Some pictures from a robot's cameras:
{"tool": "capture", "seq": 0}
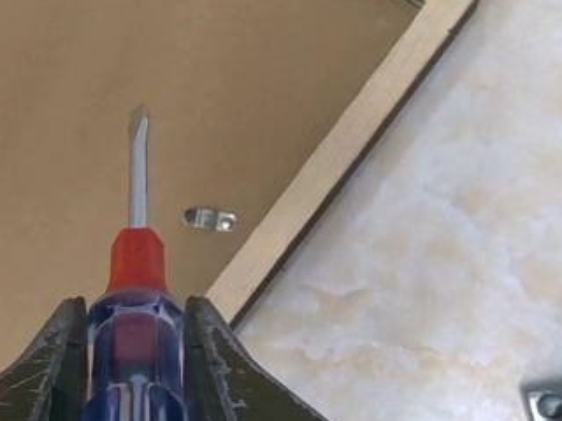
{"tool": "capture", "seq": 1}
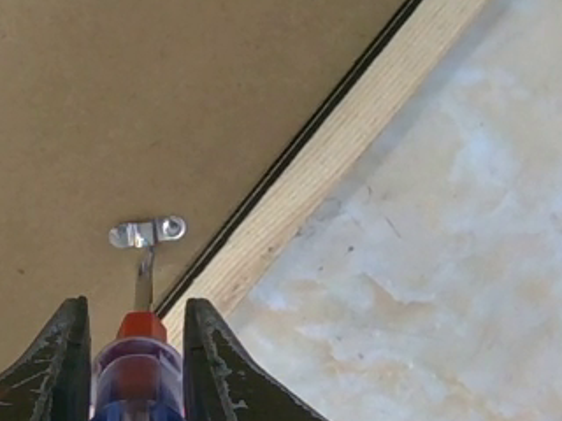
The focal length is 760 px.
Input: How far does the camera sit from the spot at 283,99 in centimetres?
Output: Its depth is about 23.1 centimetres.
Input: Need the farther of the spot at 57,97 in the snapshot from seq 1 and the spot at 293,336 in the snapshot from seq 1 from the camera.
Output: The more distant is the spot at 293,336 in the snapshot from seq 1.
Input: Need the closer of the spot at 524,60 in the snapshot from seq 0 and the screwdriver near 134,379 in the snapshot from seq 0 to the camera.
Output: The screwdriver near 134,379 in the snapshot from seq 0 is the nearer one.
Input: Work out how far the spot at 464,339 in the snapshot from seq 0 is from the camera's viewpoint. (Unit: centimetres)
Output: Depth: 31.2 centimetres.
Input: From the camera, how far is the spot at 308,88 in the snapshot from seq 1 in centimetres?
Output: Somewhere near 23.2 centimetres.
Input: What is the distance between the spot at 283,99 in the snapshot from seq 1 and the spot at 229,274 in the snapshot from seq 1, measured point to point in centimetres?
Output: Close to 5.5 centimetres.
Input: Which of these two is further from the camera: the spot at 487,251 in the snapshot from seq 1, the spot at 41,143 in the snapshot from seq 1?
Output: I think the spot at 487,251 in the snapshot from seq 1.
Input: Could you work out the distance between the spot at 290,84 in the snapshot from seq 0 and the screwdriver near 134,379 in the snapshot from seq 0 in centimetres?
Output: Somewhere around 21.7 centimetres.
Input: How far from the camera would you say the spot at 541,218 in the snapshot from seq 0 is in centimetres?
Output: About 31.4 centimetres.
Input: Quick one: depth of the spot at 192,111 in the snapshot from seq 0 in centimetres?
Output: Around 33.1 centimetres.
